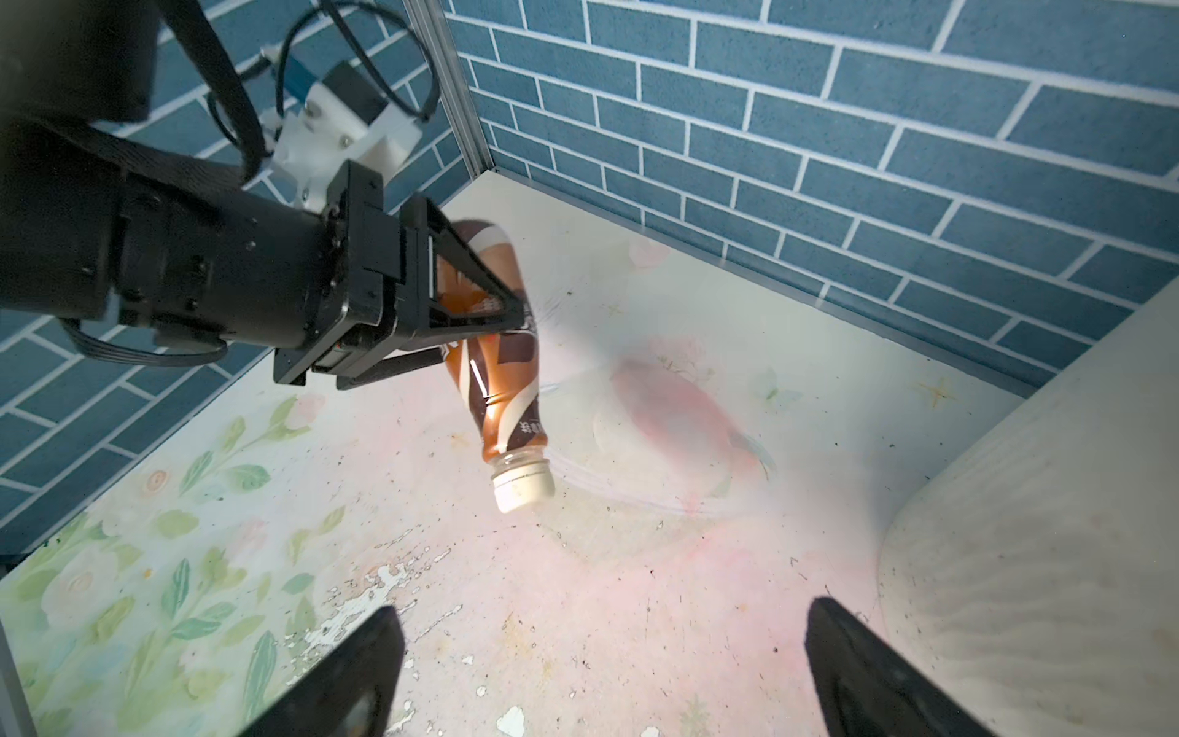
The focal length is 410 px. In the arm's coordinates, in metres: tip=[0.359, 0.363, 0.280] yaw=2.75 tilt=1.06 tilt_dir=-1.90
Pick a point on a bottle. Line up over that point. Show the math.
Bottle: at (493, 364)
Spot straight below the gripper: (638, 664)
Offset right in the image ≈ -0.071 m
Offset up in the image ≈ 0.133 m
Image right, in the arm's axes = (cos(yaw), sin(yaw)) = (cos(2.75), sin(2.75)) = (-0.924, 0.382)
Image up, in the arm's axes = (-sin(yaw), cos(yaw)) = (-0.382, -0.924)
Move = offset right × image right + offset up × image up = -0.071 × (-0.924, 0.382) + 0.133 × (-0.382, -0.924) = (0.015, -0.150) m
Goal = tip + move = (0.359, 0.363) + (0.015, -0.150) = (0.374, 0.213) m
Length of the move = √(0.015² + (-0.150)²) = 0.151 m
Lined up already (within 0.02 m)? 0.151 ≥ 0.02, so no
